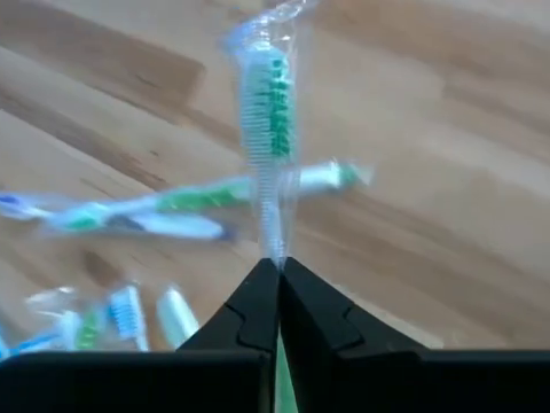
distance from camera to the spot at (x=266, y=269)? 0.09 m.
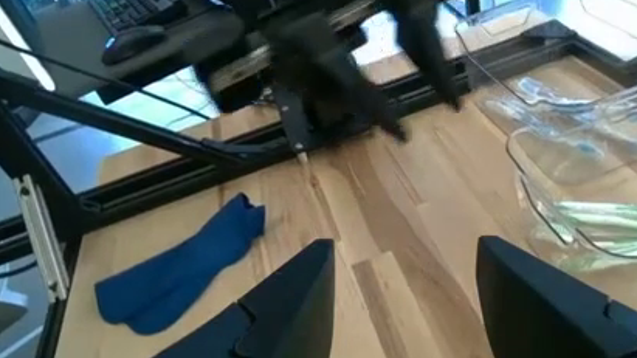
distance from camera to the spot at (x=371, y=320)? 0.46 m.
